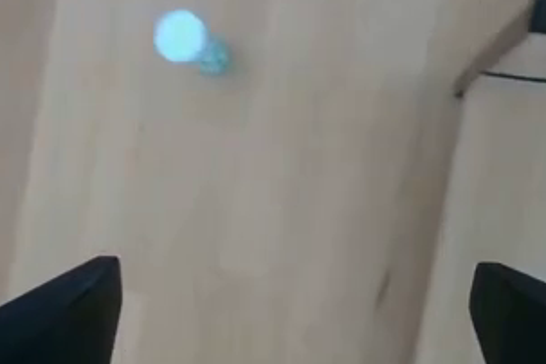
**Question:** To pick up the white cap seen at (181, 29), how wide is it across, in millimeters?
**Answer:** 28 millimetres.

